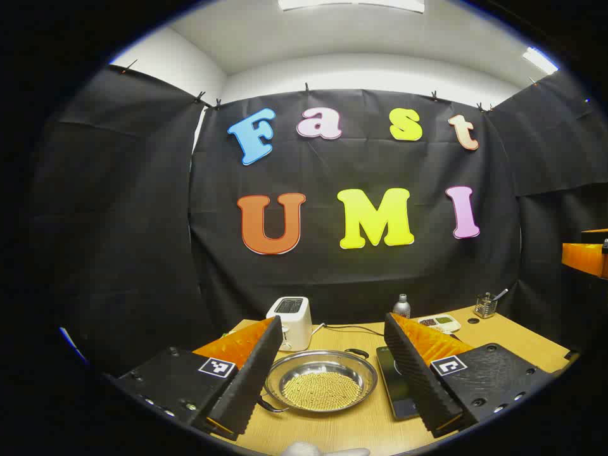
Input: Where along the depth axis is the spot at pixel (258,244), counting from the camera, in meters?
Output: Maybe 0.858 meters.
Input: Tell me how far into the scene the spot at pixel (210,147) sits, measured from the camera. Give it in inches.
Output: Close to 37.3 inches.
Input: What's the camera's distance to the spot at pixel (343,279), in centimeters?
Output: Somewhere near 80.7 centimeters.
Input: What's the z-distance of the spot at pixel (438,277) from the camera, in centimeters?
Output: That's 74.9 centimeters.
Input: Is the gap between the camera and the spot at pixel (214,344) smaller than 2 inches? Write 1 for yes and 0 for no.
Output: 0
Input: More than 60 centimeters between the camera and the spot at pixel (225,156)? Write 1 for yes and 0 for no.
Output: 1
